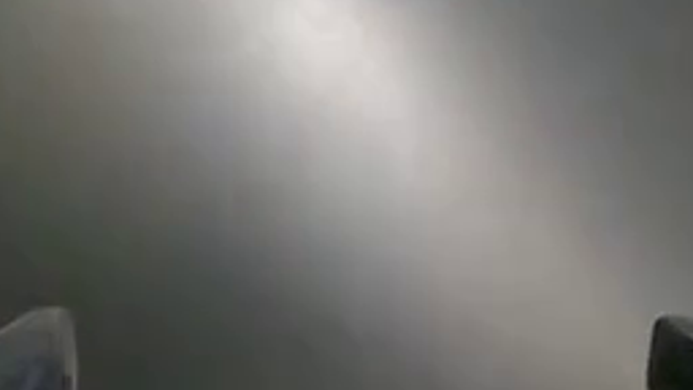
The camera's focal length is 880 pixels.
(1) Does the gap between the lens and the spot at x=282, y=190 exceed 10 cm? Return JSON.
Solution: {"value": true}
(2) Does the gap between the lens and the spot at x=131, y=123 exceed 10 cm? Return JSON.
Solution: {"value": true}
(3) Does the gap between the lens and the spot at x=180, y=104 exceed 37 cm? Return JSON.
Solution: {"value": false}
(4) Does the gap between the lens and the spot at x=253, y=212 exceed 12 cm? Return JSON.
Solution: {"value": true}
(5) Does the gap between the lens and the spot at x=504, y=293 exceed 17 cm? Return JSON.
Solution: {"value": true}
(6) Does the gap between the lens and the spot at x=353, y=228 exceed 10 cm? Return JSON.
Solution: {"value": true}
